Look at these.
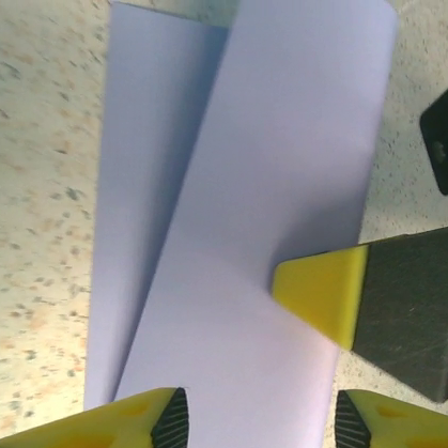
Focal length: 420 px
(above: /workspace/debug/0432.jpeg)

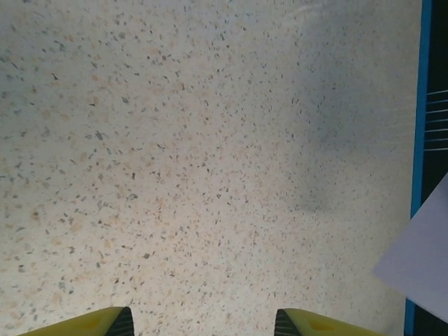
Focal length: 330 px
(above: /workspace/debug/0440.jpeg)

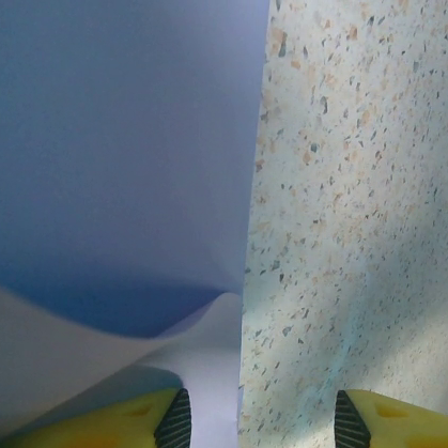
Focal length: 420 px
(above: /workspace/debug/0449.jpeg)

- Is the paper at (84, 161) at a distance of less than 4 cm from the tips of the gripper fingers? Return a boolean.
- false
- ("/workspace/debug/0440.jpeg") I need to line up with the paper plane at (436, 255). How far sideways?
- right: 14.7 cm
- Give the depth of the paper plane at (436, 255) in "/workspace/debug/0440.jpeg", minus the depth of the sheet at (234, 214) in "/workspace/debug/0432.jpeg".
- 4.1 cm
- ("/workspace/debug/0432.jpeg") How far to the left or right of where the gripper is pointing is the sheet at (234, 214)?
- left: 1.1 cm
